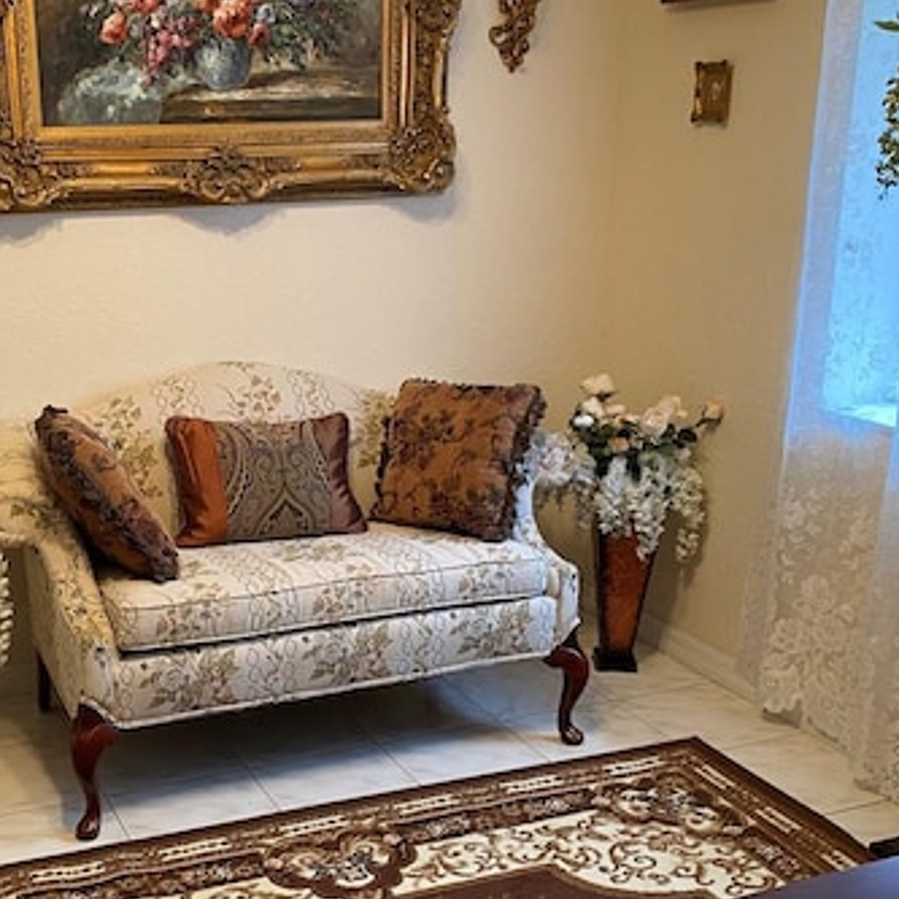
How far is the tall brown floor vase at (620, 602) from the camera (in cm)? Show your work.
Opposite edges: (625, 536), (620, 673)
Actual size ≈ 39.5 cm
Apparent size = √((625 − 620)² + (673 − 536)²) = 137 px
Focal length ≈ 1280 px
Distance = focal length × actual size ÷ apparent size = 1280 × 39.5 ÷ 137 = 369.1 cm
